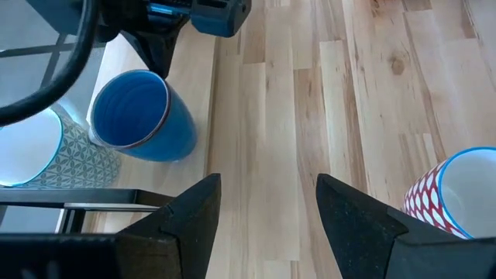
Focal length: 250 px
Would lifting the grey-patterned mug near (52,159) straight up in the picture leave it on the right side of the image?
No.

If the wrist camera were aimed at the red-and-white patterned mug near (450,198), which way should it pan to aim at the blue mug near (142,119), right or left?
Left.

If the wrist camera were aimed at the red-and-white patterned mug near (450,198), which way should it pan to aim at the grey-patterned mug near (52,159), left or right?
Left.

If this image were a map with north pointing up, which of the red-and-white patterned mug near (450,198) or the blue mug near (142,119) would lie further north?
The blue mug.

